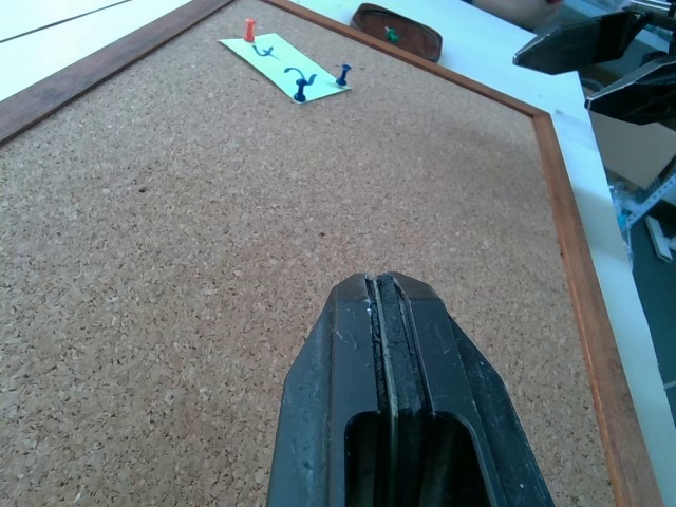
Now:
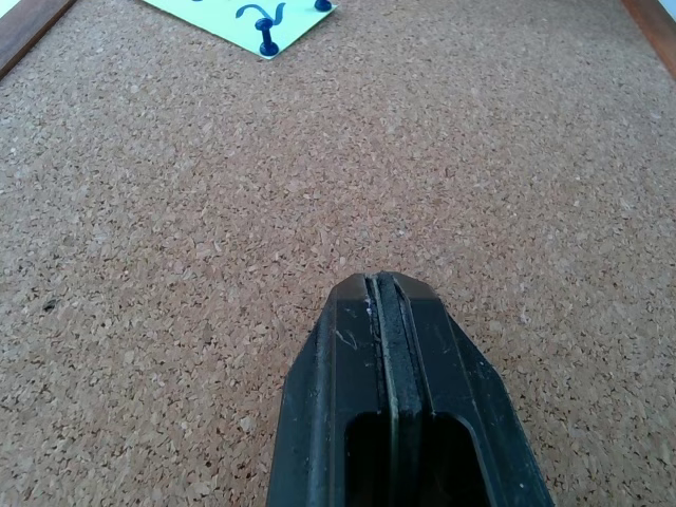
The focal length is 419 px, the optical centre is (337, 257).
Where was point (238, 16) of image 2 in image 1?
[285, 72]
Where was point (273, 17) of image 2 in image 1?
[307, 80]
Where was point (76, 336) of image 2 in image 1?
[154, 209]
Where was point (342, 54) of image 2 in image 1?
[345, 114]
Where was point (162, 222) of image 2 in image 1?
[213, 169]
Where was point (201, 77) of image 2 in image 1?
[253, 101]
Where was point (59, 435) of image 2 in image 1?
[138, 249]
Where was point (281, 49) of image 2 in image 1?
[307, 100]
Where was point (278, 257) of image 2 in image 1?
[275, 206]
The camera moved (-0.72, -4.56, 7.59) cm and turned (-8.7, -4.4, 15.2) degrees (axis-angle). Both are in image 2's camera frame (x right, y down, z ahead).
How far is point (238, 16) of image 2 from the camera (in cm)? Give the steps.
Same point in image 1: (285, 72)
Lens distortion: small
With the camera's turn undone = (285, 72) rotated by (8.7, 4.4, -15.2) degrees = (256, 11)
Disparity in x = 256 − 238 = 18 px
Pixels from centre = 256 − 337 = -81 px
Depth = (focal length × move right − pixels from centre × move ahead) / disparity = (419 × (-0.72) − (-81) × 7.59) / 18 = (-301.68 − (-614.79)) / 18 = 313.11 / 18 = 17.4 cm
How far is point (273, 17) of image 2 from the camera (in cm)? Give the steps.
Same point in image 1: (307, 80)
Lens distortion: small
With the camera's turn undone = (307, 80) rotated by (8.7, 4.4, -15.2) degrees = (280, 13)
Disparity in x = 280 − 273 = 7 px, too small to triangulate
Estimated depth ≈ 18.2 cm
